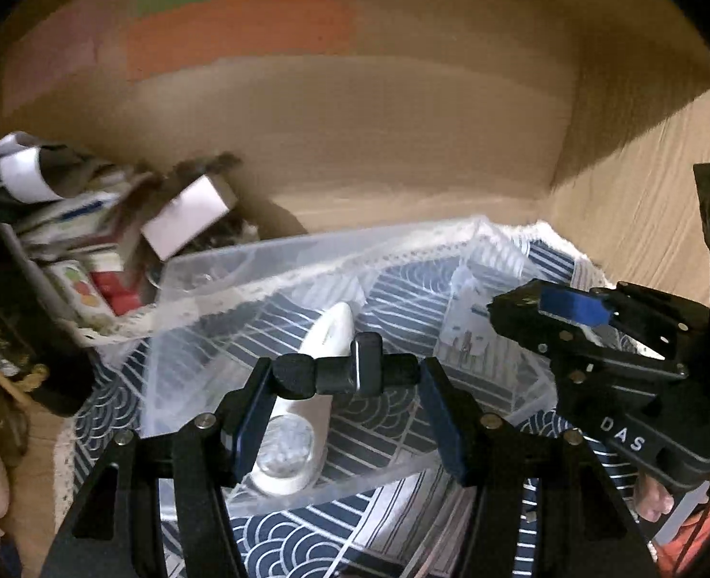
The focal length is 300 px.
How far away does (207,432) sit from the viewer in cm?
6.7

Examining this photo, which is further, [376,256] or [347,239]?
[376,256]

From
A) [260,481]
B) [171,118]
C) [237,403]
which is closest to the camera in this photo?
[237,403]

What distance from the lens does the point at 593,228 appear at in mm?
296

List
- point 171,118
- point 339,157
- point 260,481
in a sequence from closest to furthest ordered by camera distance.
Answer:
point 260,481 → point 171,118 → point 339,157

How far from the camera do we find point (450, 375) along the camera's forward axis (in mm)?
207

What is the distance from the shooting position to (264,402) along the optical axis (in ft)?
0.300

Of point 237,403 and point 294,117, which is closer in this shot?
point 237,403

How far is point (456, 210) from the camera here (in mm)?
357

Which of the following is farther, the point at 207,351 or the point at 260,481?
the point at 207,351

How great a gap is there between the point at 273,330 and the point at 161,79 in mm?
245

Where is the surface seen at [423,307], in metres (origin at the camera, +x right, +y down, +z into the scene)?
(0.061, 0.016, 0.257)

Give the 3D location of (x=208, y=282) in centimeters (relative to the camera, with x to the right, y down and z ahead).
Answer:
(-10.9, -0.5, 20.0)

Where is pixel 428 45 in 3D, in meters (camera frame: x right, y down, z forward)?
(0.072, -0.232, 0.204)

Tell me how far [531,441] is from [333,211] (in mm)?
289

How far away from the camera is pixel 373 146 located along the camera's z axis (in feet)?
0.894

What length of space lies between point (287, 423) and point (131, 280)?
0.166 m

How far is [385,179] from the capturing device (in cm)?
30.3

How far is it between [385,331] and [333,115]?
20.0 cm

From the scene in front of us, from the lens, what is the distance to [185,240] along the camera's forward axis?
0.658 feet

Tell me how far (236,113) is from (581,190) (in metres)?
0.427

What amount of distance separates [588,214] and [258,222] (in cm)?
42.2

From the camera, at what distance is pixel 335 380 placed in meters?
0.103
